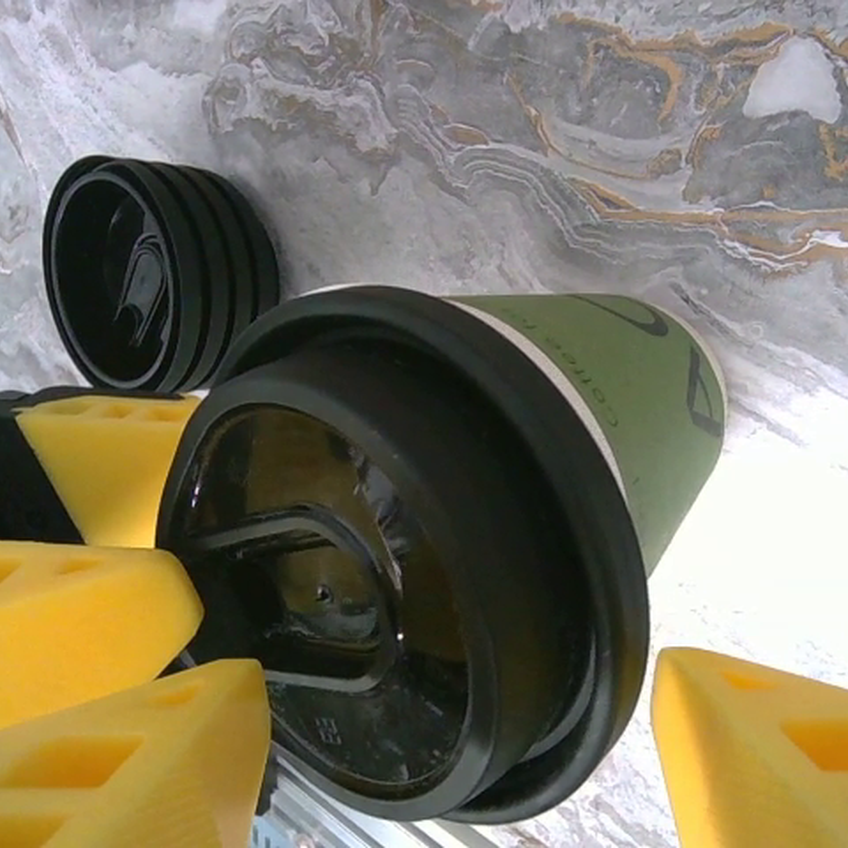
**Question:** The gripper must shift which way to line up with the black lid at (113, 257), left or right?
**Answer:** left

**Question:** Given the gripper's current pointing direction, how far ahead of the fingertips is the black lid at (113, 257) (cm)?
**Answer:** 21.4

